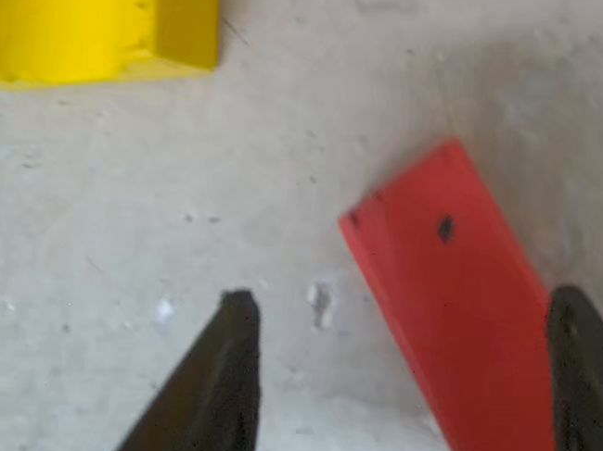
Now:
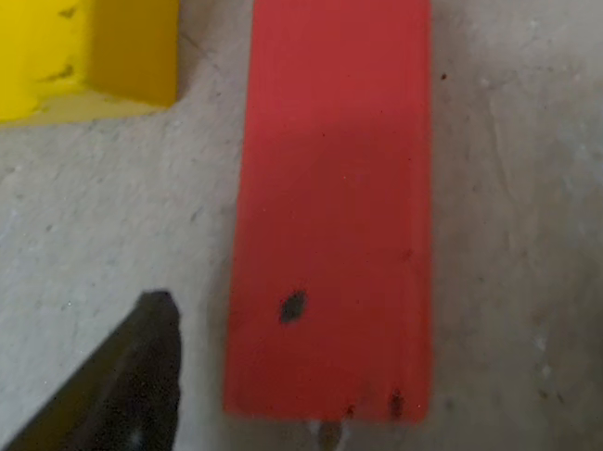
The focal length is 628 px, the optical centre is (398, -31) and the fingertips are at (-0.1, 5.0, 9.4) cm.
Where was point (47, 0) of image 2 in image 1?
out of view
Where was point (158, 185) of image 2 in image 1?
[204, 128]
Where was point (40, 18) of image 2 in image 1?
[121, 7]
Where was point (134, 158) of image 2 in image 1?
[186, 108]
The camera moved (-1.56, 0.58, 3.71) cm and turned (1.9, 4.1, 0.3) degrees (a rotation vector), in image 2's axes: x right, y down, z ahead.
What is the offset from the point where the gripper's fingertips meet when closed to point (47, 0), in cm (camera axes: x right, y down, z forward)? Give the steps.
In image 1: out of view, so can't triangulate
Estimated depth ≈ 9.2 cm
Right of the camera = (x - centre x) · depth / focal length = (47 - 398) · 9.2 / 628 = -5.1 cm
Down from the camera = (y - centre y) · depth / focal length = (0 - (-31)) · 9.2 / 628 = 0.5 cm
From the fingertips = (right, down, depth) - fingertips = (-5.1, 0.5, 9.2) - (-0.1, 5.0, 9.4) = (-5.0, -4.5, -0.2) cm
Between the fingers? no
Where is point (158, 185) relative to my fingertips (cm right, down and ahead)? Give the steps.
In image 1: (204, 128)
Lens distortion: small
With the camera's turn undone = (204, 128) rotated by (-1.9, -4.1, -0.3) degrees = (152, 156)
Shift in y = 156 - 185 = -29 px
Pixels from centre = 156 - (-31) = 187 px
Depth = (focal length · move down - pixels from centre · move ahead) / shift = (628 · 0.58 - 187 · 3.71) / (-29) = (364.24 - 693.77) / (-29) = -329.53 / (-29) = 11.4 cm
Right of the camera ≈ -4.4 cm
Down from the camera ≈ 3.7 cm
From the fingertips = (right, down, depth) - fingertips = (-4.4, 3.7, 11.4) - (-0.1, 5.0, 9.4) = (-4.3, -1.3, 2.0) cm
Between the fingers? no
